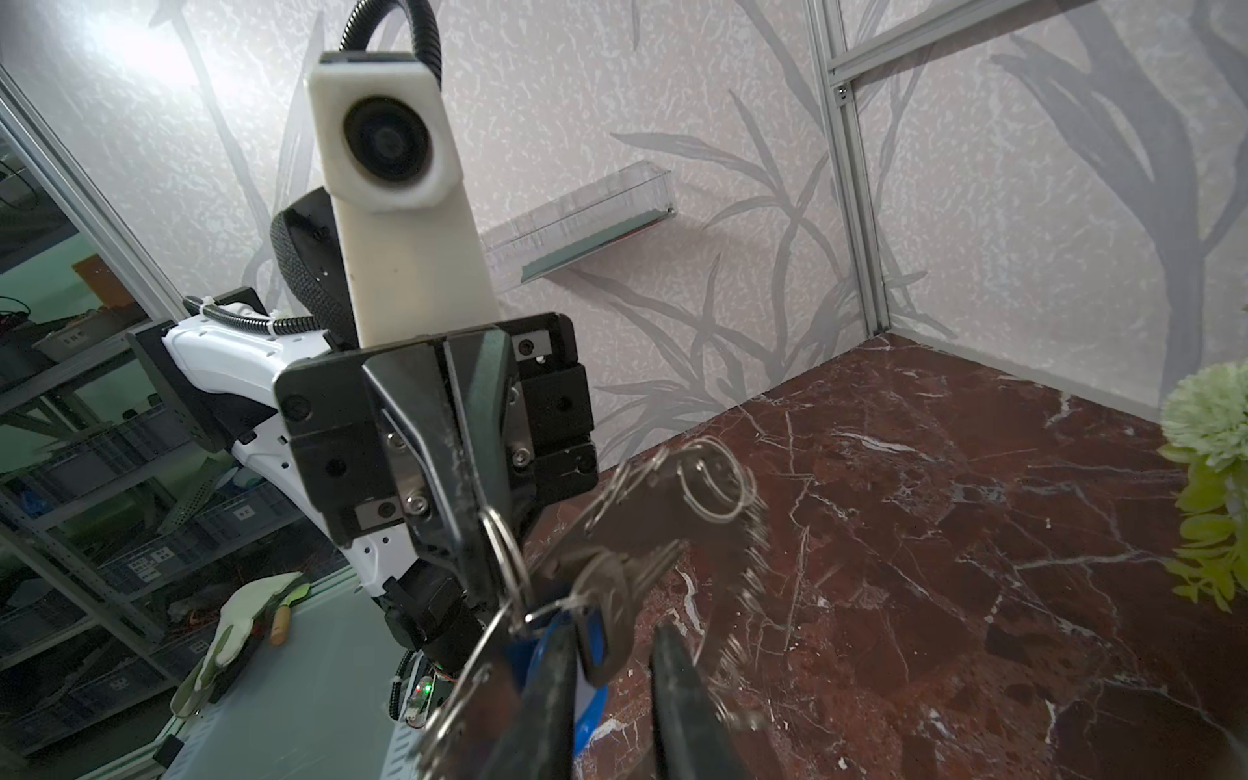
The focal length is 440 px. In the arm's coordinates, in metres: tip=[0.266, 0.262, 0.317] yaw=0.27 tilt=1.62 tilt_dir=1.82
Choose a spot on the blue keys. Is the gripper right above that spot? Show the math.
Blue keys: at (587, 637)
Going straight down, the gripper lands at: (610, 658)
Gap right in the picture ≈ -0.001 m
Gap up in the picture ≈ -0.002 m
Picture right, in the arm's axes = (cos(yaw), sin(yaw)) = (cos(0.27), sin(0.27)) = (0.964, 0.267)
Picture up, in the arm's axes = (-sin(yaw), cos(yaw)) = (-0.267, 0.964)
Move = gap right × picture right + gap up × picture up = -0.001 × (0.964, 0.267) + (-0.002) × (-0.267, 0.964) = (0.000, -0.002) m
New position = tip + move = (0.266, 0.262) + (0.000, -0.002) = (0.266, 0.260) m
Length of the move = √(0.000² + (-0.002)²) = 0.002 m
Lined up (within 0.02 m)? 0.002 < 0.02, so yes
